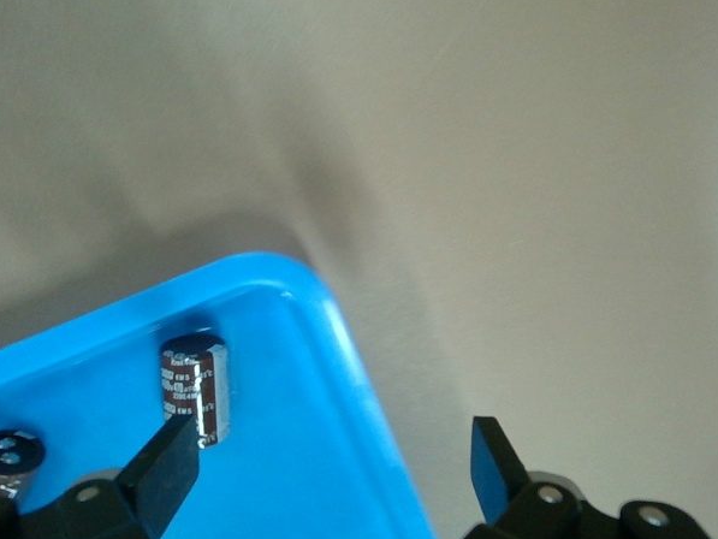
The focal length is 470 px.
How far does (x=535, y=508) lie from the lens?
0.330 ft

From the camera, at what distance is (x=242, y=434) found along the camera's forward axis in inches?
9.64

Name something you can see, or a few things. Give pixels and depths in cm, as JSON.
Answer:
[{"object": "tray floor", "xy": [289, 480], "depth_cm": 25.6}, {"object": "capacitor", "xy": [197, 389], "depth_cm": 20.8}]

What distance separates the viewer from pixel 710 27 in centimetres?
23.6

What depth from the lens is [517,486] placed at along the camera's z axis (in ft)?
0.372

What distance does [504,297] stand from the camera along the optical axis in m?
0.253

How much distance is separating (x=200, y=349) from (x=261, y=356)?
35mm

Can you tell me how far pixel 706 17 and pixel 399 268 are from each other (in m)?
0.203

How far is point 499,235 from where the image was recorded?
0.801 feet

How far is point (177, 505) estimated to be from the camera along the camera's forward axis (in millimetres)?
137

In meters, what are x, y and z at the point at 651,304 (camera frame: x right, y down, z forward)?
(0.171, 0.021, 0.270)

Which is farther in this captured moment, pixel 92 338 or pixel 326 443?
pixel 326 443

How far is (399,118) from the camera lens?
0.727 ft

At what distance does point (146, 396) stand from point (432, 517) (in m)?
0.180

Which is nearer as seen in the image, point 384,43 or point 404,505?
point 384,43

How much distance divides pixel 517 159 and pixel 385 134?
70 millimetres

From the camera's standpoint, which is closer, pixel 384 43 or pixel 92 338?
pixel 92 338

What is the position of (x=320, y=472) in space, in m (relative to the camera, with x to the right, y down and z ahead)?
(-0.021, 0.112, 0.258)
